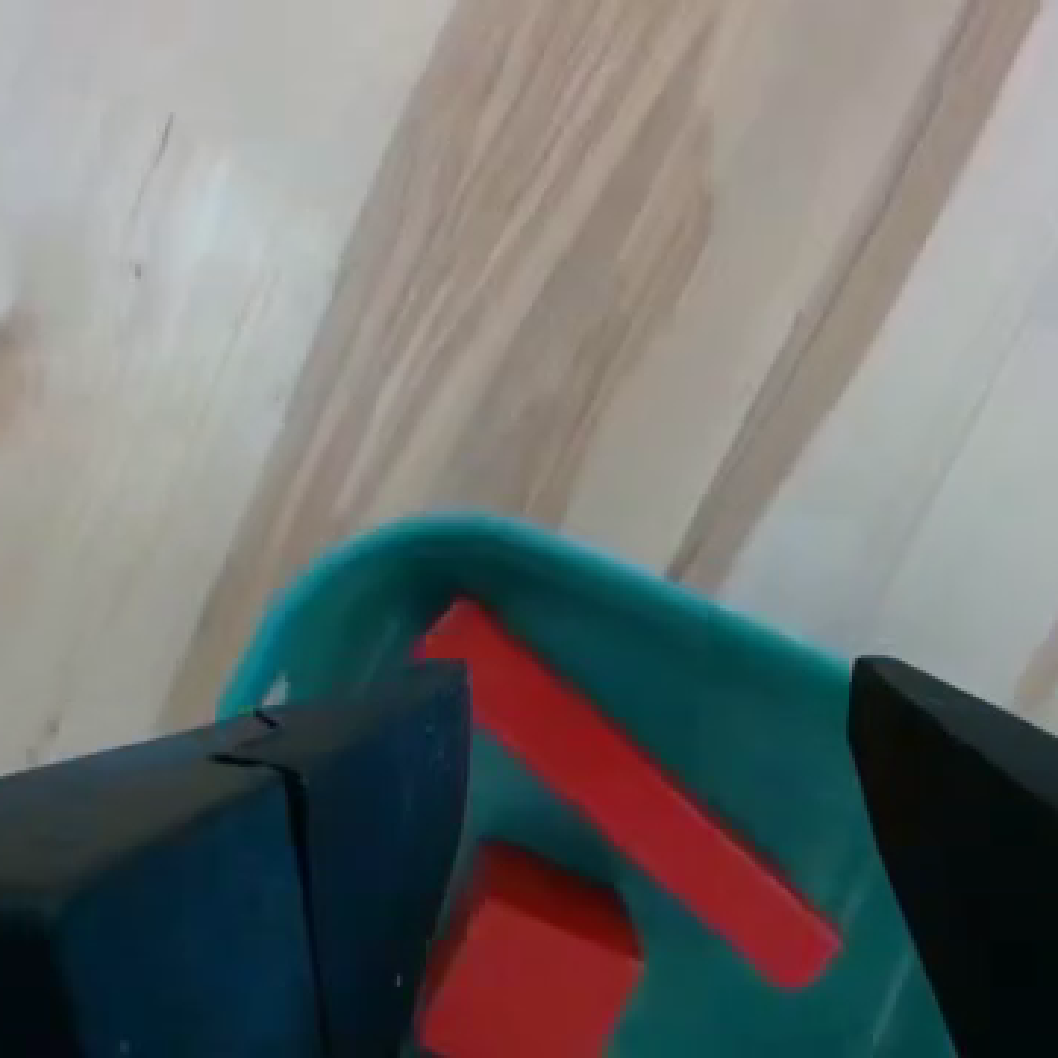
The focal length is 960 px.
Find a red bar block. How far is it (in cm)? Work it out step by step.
Location: (562, 739)
Edge pixels: (600, 829), (657, 766)
Size in the image = sqrt((657 - 600)^2 + (829 - 766)^2) = 85 px
Actual size ≈ 1.6 cm
Distance = focal length * actual size / size in the image = 960 * 1.6 / 85 = 18.1 cm
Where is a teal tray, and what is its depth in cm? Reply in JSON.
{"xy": [721, 692], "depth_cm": 19.7}
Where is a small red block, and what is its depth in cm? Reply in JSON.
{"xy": [539, 953], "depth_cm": 16.6}
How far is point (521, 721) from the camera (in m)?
0.176
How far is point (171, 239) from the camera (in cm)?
18.1
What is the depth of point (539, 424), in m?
0.192
